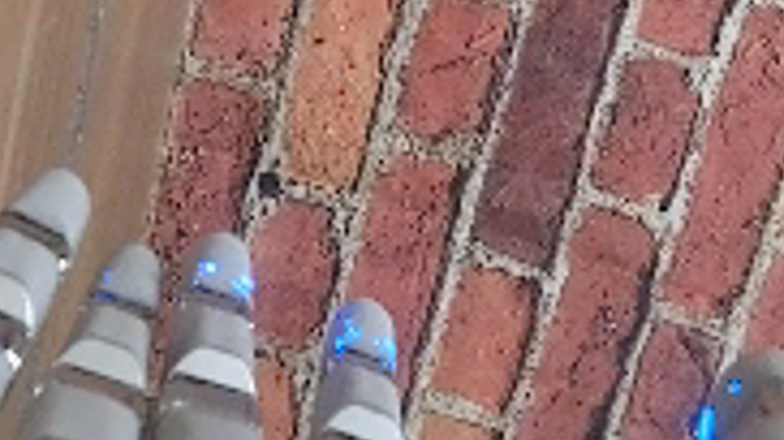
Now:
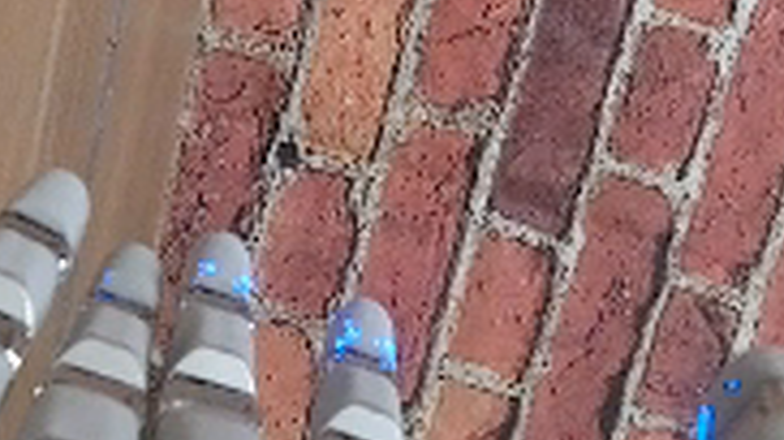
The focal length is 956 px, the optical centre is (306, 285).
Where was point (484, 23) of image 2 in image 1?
[467, 54]
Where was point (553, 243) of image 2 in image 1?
[536, 274]
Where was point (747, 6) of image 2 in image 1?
[729, 38]
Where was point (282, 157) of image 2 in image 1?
[263, 187]
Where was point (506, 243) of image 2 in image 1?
[488, 274]
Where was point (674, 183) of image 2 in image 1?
[656, 214]
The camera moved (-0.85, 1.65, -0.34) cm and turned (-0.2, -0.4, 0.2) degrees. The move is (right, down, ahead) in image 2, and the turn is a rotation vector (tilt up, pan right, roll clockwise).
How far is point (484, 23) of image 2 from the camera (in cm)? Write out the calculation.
In image 1: (467, 54)
Lens distortion: small, but non-square pixels can throw off triangulation
Estimated depth ≈ 63.5 cm
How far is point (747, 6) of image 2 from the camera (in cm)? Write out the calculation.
In image 1: (729, 38)
Lens distortion: small, but non-square pixels can throw off triangulation
Estimated depth ≈ 63.7 cm
